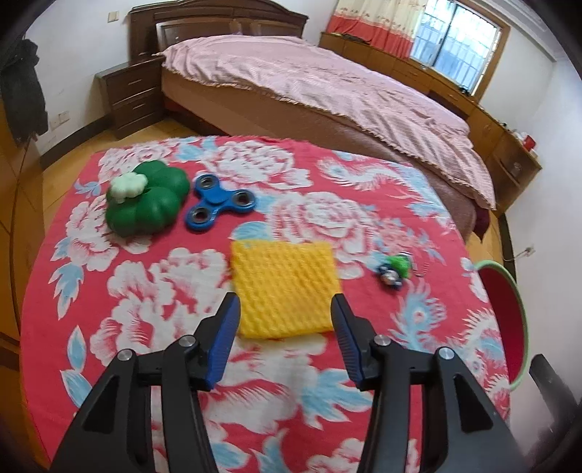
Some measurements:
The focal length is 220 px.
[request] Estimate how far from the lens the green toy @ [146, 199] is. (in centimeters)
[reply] About 16.6 cm
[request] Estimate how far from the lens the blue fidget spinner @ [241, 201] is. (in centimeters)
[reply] About 21.6 cm
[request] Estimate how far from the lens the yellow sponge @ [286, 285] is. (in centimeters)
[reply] About 16.1 cm
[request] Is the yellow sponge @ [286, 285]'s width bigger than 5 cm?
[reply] Yep
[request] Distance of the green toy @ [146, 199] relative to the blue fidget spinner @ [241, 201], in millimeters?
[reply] About 93 mm
